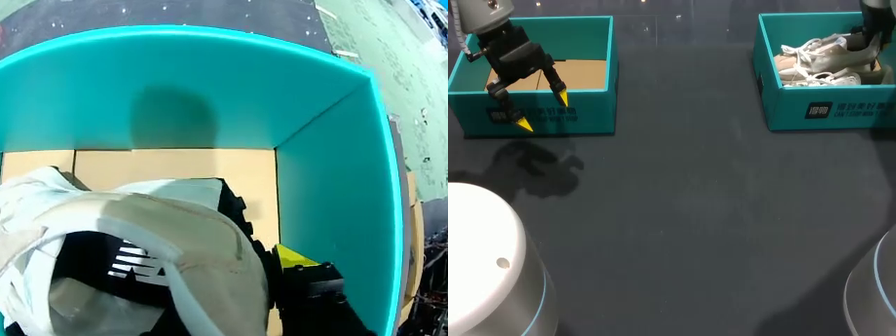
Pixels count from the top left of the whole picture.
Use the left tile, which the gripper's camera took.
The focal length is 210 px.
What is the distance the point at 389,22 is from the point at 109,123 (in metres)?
4.115

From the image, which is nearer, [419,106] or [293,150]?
[293,150]

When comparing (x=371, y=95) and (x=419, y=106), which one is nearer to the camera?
(x=371, y=95)

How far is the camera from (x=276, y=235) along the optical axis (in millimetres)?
192

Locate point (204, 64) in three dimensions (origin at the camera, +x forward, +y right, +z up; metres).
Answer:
(0.084, -0.010, 0.046)

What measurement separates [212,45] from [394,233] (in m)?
0.117

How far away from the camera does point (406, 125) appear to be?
4.584 feet

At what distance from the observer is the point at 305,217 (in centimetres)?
14.9

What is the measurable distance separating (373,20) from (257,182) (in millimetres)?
3251

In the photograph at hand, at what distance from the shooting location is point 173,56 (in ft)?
0.256

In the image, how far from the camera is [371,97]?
0.084m

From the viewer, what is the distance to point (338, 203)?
0.366 feet

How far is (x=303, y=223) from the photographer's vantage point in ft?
0.498

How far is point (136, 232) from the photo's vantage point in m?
0.068

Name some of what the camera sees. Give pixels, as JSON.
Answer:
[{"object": "sneaker", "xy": [69, 209]}]

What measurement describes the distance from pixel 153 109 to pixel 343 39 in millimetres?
2113

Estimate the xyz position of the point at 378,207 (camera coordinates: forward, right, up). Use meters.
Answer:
(0.079, 0.076, -0.019)

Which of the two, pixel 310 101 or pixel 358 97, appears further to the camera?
pixel 310 101
